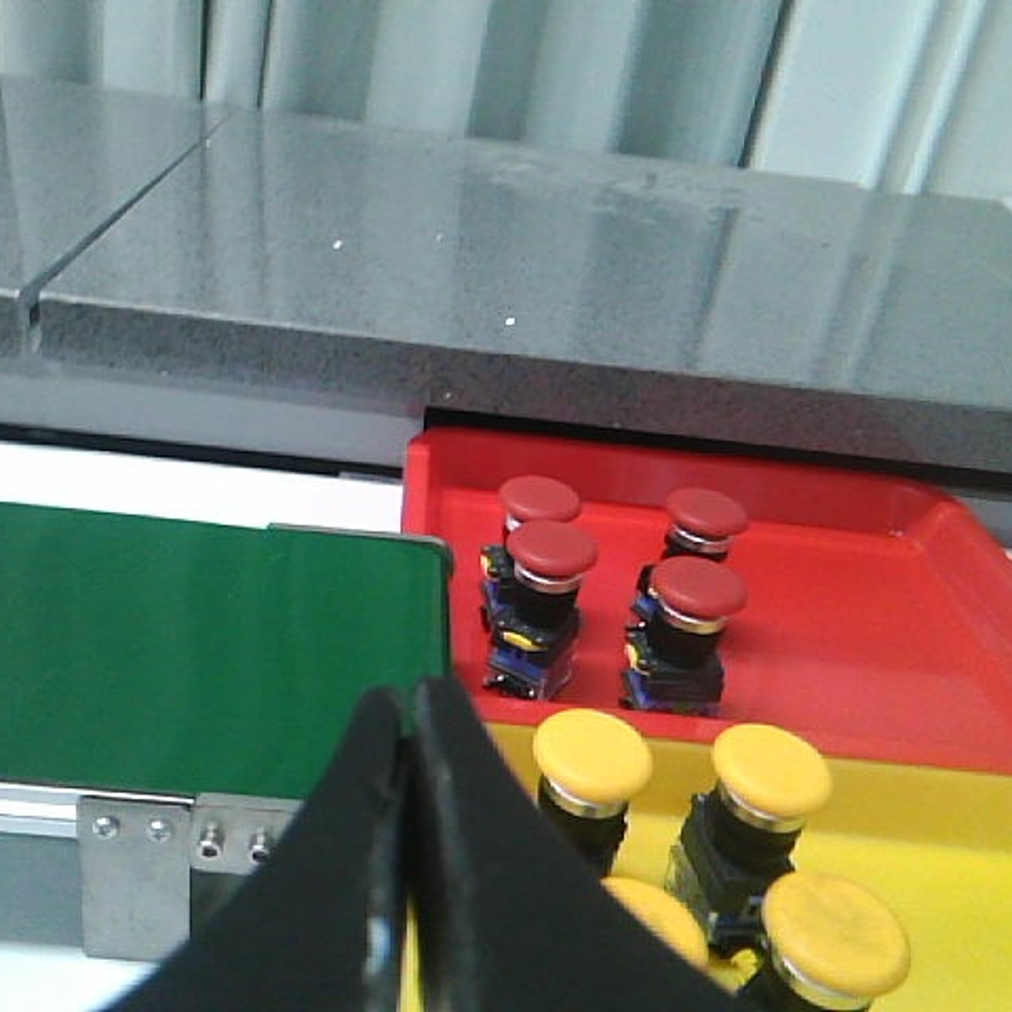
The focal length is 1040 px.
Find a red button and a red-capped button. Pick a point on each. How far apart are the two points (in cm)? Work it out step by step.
Red button: at (532, 496), depth ≈ 46.6 cm
Red-capped button: at (555, 549), depth ≈ 42.8 cm
Difference across the image ≈ 2.2 cm
Depth difference = 46.6 - 42.8 = 3.8 cm
Total distance = √(difference across the image² + depth difference²) = √(2.2² + 3.8²) = 4.4 cm
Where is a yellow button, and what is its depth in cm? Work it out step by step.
Location: (593, 757)
Edge pixels: (537, 728), (646, 783)
Size in pixels = √((646 - 537)² + (783 - 728)²) = 122 px
Physical size ≈ 3.7 cm
Distance = focal length · physical size / size in pixels = 1040 · 3.7 / 122 = 31.5 cm
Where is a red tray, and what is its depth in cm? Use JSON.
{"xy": [892, 641], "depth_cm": 52.7}
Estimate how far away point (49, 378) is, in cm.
60.1
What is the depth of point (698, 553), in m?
0.468
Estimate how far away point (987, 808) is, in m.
0.403
